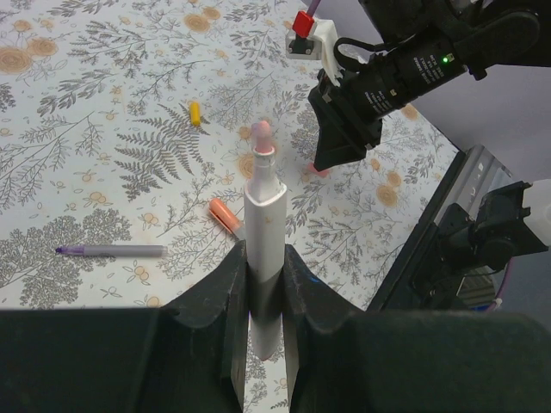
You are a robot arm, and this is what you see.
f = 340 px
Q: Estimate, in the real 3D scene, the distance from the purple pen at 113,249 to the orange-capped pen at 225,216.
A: 12.3 centimeters.
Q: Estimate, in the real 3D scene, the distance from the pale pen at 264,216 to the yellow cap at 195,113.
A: 38.8 centimeters.
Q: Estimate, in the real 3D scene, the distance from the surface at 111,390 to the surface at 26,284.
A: 35.6 centimeters.
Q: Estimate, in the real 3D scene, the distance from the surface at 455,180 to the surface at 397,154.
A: 13.1 centimeters.
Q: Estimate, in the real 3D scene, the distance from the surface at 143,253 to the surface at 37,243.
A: 9.9 centimeters.
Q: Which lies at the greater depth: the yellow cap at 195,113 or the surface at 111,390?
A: The yellow cap at 195,113.
